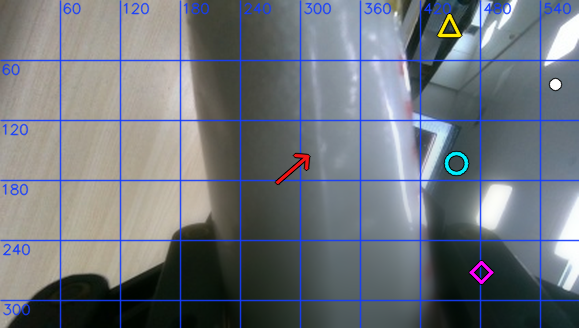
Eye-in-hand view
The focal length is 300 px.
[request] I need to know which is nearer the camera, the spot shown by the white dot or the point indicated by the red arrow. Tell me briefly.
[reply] Going with the point indicated by the red arrow.
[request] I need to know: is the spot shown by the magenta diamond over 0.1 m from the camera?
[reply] No.
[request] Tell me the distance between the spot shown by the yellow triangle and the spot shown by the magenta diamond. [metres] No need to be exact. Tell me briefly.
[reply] About 4.4 m apart.
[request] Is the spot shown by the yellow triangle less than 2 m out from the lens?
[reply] No.
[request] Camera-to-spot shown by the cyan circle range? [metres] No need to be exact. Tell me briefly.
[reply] That's 3.9 m.
